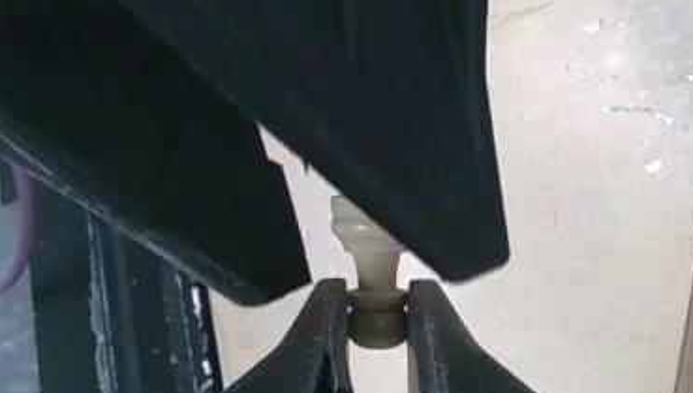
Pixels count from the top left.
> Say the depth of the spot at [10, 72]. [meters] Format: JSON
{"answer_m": 0.130}
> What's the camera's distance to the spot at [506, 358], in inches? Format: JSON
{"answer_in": 13.9}
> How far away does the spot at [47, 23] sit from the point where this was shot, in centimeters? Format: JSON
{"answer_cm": 13.5}
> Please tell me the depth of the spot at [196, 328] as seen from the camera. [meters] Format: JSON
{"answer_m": 0.427}
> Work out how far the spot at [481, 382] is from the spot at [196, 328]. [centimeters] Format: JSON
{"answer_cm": 35.1}
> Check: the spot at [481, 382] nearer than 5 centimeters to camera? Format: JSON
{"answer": false}
